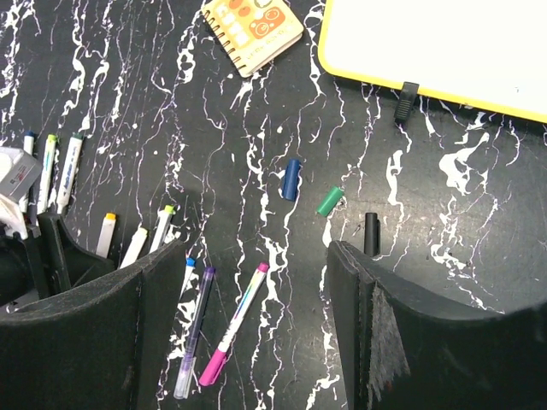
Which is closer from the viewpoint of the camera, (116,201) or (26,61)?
(116,201)

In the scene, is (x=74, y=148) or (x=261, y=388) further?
(x=74, y=148)

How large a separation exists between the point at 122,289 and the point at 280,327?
0.883 feet

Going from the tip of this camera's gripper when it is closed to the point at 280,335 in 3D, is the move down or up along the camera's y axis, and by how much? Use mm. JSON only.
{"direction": "down", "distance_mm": 110}

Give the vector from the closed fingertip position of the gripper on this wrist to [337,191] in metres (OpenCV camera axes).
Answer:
(0.068, -0.032, 0.172)

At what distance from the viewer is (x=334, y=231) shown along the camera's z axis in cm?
32.7

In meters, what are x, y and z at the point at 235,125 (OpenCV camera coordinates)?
(-0.043, -0.092, 0.372)

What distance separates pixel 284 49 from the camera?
14.24 inches

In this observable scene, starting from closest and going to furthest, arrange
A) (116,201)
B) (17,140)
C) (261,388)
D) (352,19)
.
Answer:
(352,19), (261,388), (116,201), (17,140)

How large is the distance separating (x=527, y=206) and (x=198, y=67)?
0.362 meters

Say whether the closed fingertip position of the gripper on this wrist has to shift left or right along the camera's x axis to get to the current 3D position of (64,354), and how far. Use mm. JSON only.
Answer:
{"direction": "left", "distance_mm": 29}

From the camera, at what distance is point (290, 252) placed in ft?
1.112

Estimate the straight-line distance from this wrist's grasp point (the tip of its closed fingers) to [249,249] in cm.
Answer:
20.6

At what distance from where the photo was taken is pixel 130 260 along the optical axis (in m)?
0.387

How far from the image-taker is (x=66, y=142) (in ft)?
1.464

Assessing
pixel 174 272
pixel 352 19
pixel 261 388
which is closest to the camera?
pixel 174 272

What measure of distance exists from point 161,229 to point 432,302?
0.341m

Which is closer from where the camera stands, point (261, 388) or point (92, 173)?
point (261, 388)

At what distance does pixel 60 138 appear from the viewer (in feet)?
1.475

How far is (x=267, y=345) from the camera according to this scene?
337 mm

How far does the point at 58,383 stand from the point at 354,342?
0.260 ft

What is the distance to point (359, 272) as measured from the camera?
10.2 centimetres

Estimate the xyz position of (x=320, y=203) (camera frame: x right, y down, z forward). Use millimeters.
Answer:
(45, -4, 327)

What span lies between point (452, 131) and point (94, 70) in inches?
17.33

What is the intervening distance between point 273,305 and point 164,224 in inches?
5.95

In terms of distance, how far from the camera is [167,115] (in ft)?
1.313

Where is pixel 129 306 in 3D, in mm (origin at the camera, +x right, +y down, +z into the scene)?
(-38, 26, 87)
